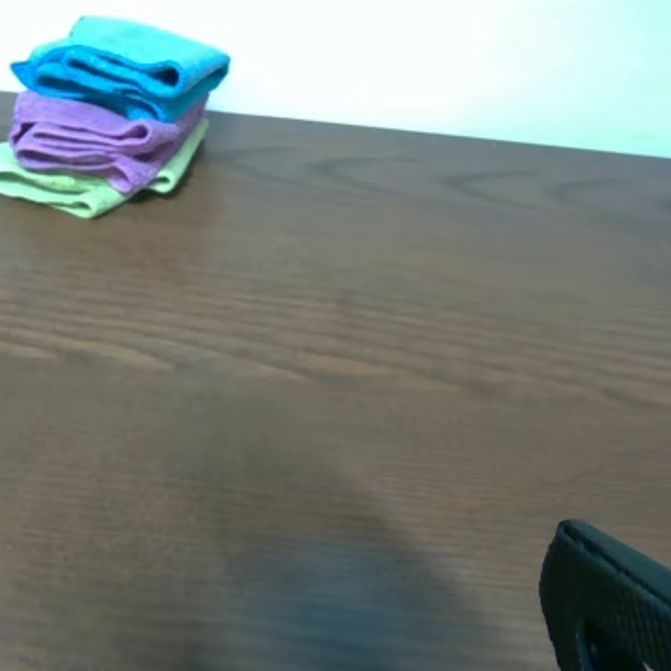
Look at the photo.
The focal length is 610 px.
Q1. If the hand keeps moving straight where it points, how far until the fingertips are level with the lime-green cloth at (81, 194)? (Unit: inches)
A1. It's 13.8 in.

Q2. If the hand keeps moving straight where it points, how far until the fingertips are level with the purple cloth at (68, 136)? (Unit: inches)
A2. It's 14.0 in.

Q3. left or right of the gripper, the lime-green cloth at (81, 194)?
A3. Left for the lime-green cloth at (81, 194).

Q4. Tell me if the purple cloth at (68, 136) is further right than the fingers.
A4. Nope

